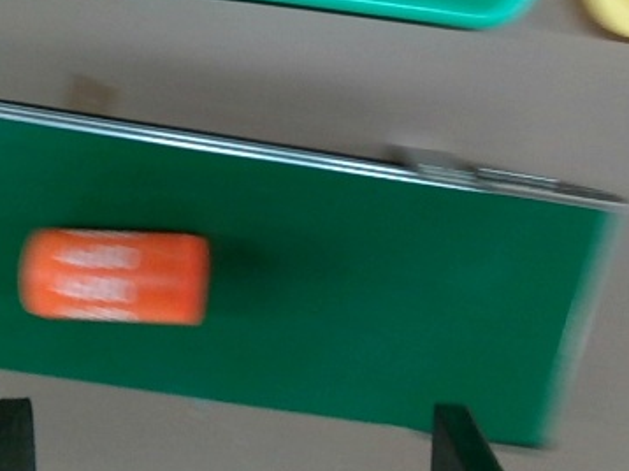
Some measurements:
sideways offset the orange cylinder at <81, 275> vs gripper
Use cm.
Left 7.9 cm.
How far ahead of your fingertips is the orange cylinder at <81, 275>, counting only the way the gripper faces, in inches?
Approximately 5.6 in.
